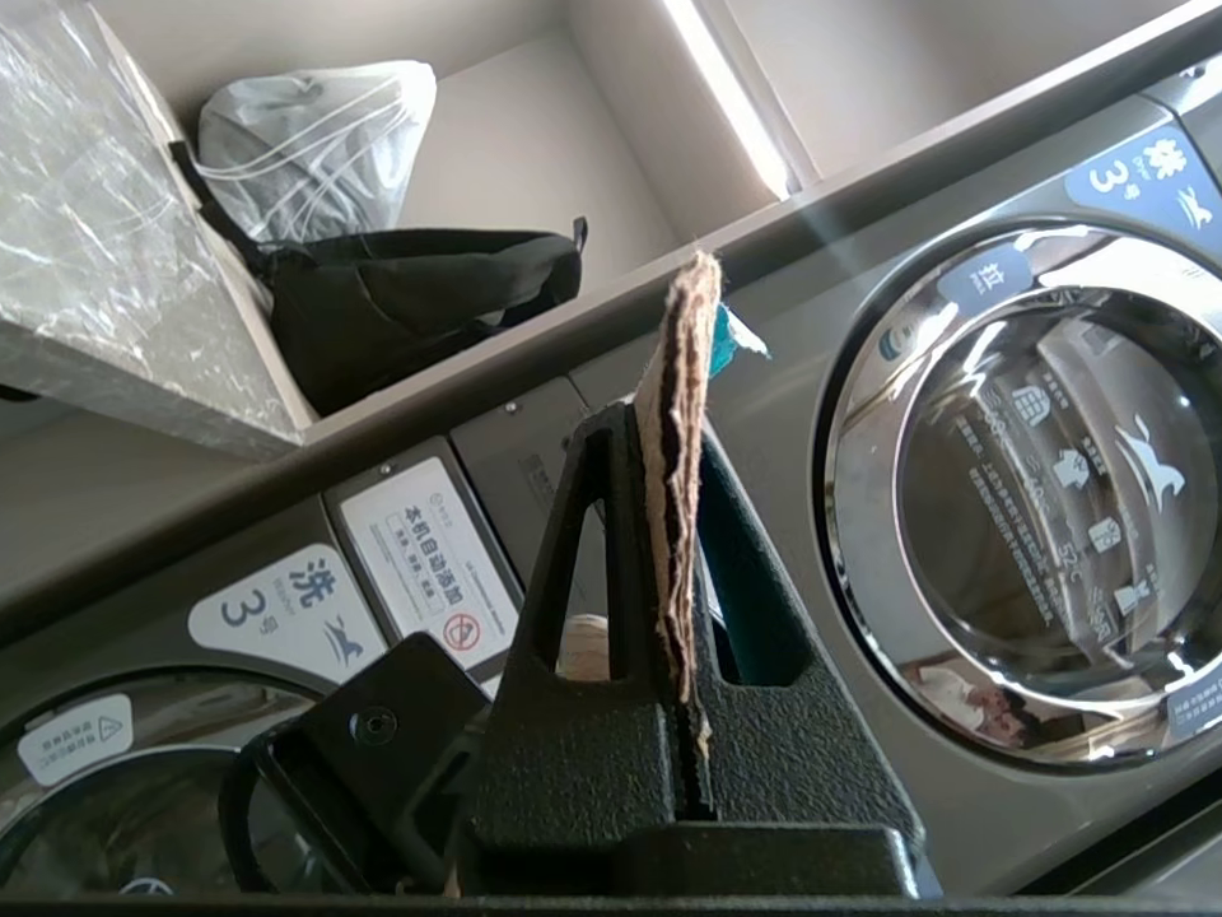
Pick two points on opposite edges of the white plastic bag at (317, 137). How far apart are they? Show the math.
Physical size ~ 19.7 cm
Edges: (311, 71), (328, 237)
Size in the image = sqrt((328 - 311)**2 + (237 - 71)**2) = 167 px
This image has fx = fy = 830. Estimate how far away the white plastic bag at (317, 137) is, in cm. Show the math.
Depth = focal length * physical size / size in the image = 830 * 19.7 / 167 = 97.9 cm
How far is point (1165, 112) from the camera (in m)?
0.769
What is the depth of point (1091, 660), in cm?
75.0
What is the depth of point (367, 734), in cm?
19.8
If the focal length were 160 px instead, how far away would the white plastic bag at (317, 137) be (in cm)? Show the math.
Depth = focal length * physical size / size in the image = 160 * 19.7 / 167 = 18.9 cm
